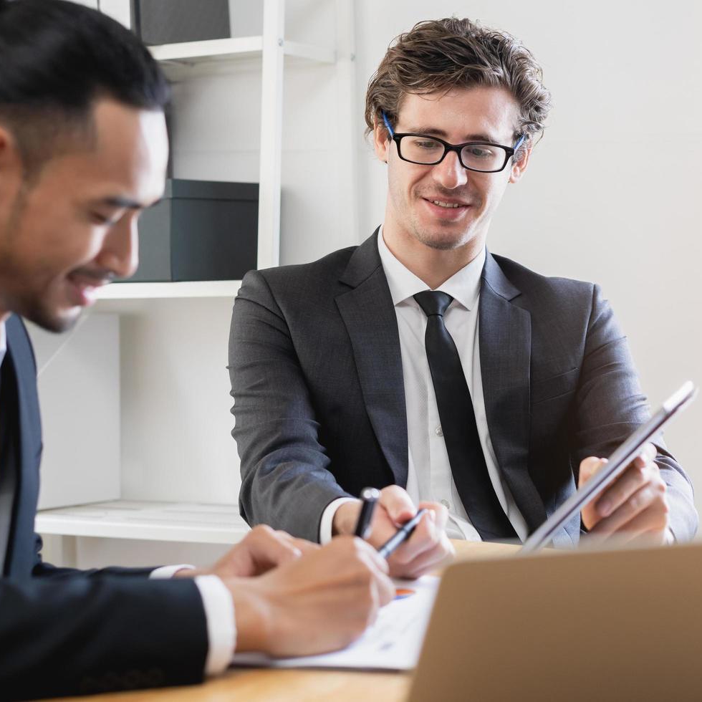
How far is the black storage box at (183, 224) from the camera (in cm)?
222.9
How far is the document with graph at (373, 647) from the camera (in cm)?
80.1
